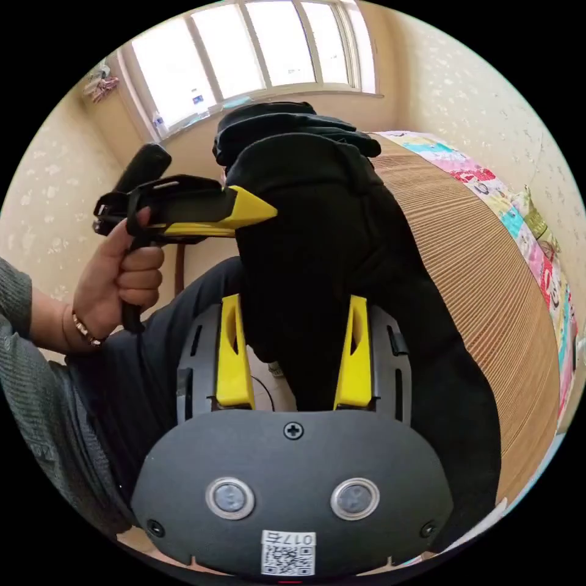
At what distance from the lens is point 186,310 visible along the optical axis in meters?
0.333

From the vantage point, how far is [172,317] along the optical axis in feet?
1.057
